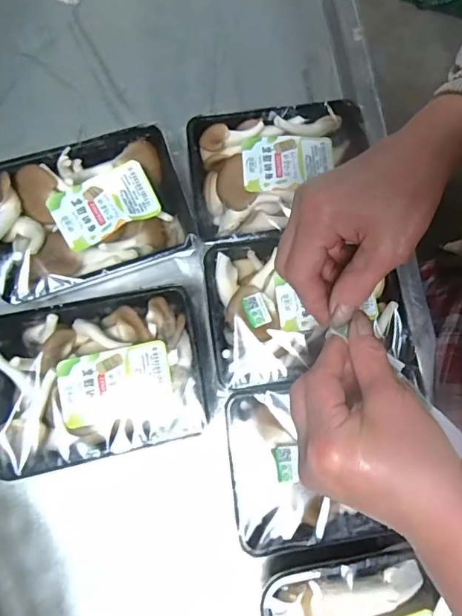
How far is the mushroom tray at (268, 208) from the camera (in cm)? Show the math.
Edge pixels: (188, 169), (368, 145)
Real size ≈ 16.6 cm
Size in the image = √((368 - 188)² + (169 - 145)²) = 182 px
Focal length ≈ 490 px
Distance = focal length · real size / size in the image = 490 · 16.6 / 182 = 44.7 cm
